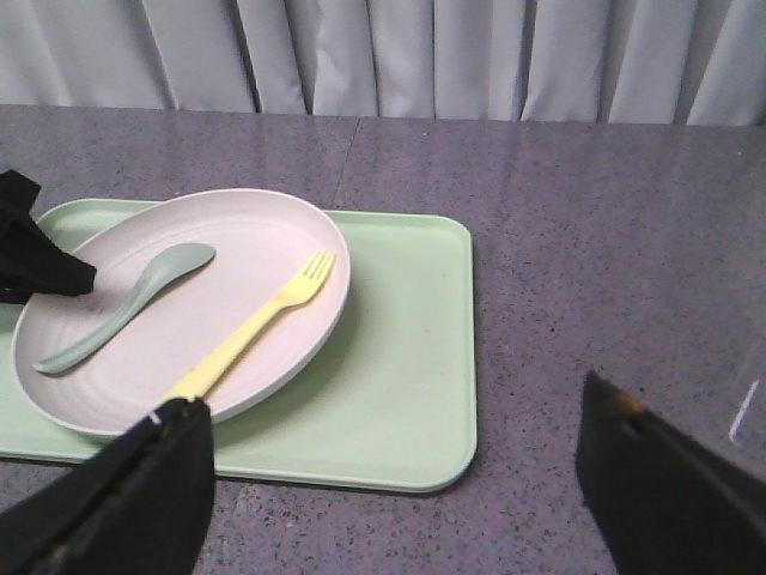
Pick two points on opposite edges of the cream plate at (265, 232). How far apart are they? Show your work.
Real size ≈ 22.8 cm
Edge pixels: (25, 395), (343, 236)
Apparent size = √((343 − 25)² + (395 − 236)²) = 356 px
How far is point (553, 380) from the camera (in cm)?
38.5
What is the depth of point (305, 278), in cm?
45.3
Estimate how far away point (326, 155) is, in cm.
64.1
